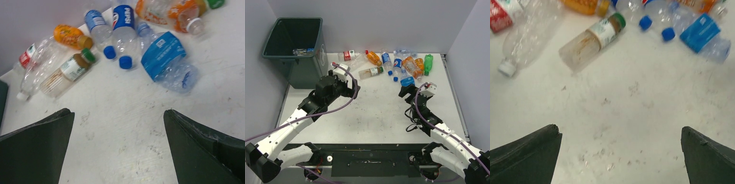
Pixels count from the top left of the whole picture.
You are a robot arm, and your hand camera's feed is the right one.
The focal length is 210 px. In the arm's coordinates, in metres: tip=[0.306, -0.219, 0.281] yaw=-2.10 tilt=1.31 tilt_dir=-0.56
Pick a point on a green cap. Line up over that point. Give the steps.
Green cap: pixel (619, 20)
Where the gripper would land: (609, 172)
Gap right in the picture: about 0.008 m
Gap up in the picture: about 0.328 m
Picture right, in the arm's axes = (cos(yaw), sin(yaw)) = (cos(-2.10), sin(-2.10)) = (-0.505, -0.863)
Picture up, in the arm's axes = (-sin(yaw), cos(yaw)) = (0.863, -0.505)
Move = gap right * picture right + gap up * picture up = 0.008 * (-0.505, -0.863) + 0.328 * (0.863, -0.505) = (0.279, -0.173) m
Target = tip + move = (0.306, -0.219) + (0.279, -0.173) = (0.585, -0.392) m
Length of the move = sqrt(0.279^2 + (-0.173)^2) = 0.328 m
Lined up before moving (within 0.02 m)? 0.328 >= 0.02, so no
